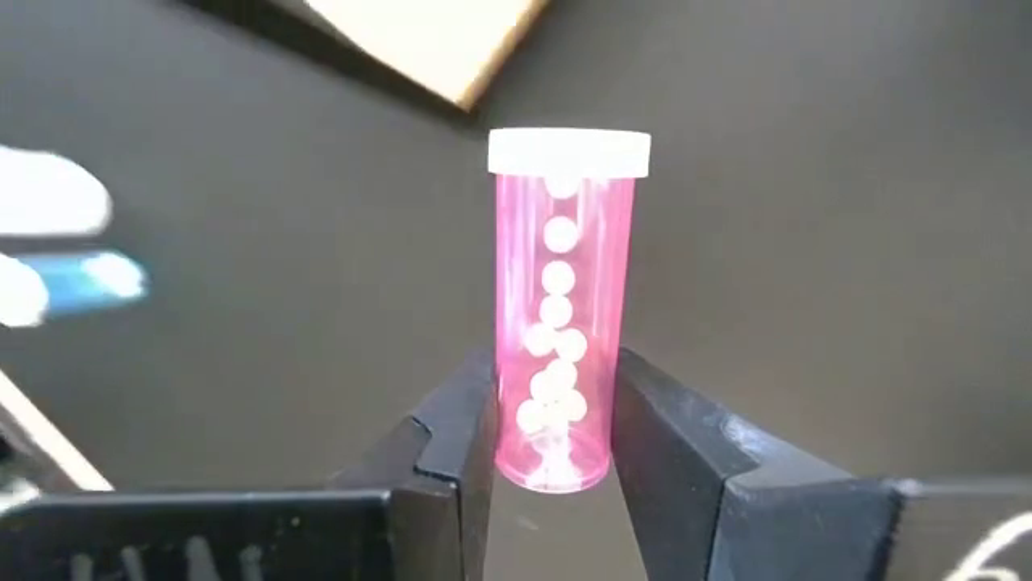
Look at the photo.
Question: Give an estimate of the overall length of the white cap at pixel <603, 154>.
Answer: 26 mm

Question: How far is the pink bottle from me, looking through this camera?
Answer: 82 mm

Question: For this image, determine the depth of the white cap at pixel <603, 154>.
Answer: 81 mm

